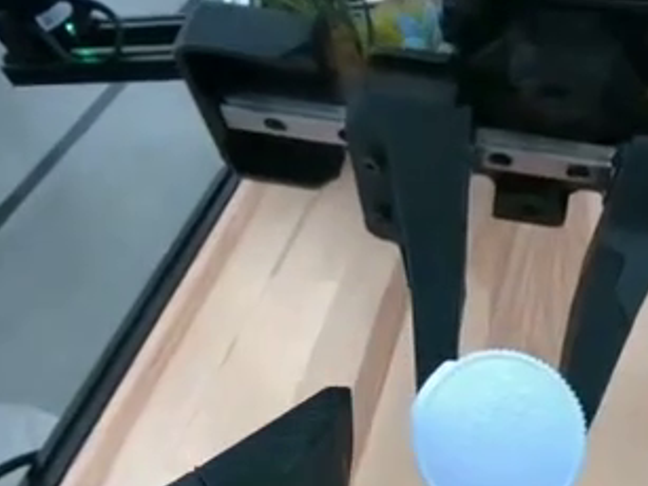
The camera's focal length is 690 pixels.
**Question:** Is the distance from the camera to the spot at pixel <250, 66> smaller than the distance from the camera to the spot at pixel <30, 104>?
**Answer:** yes

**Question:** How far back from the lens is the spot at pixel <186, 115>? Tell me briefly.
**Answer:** Around 228.3 centimeters.

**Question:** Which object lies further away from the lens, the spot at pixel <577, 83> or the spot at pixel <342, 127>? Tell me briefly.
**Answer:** The spot at pixel <342, 127> is deeper.

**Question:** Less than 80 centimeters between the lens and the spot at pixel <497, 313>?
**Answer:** yes

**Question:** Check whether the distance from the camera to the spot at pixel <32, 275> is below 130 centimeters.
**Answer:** no

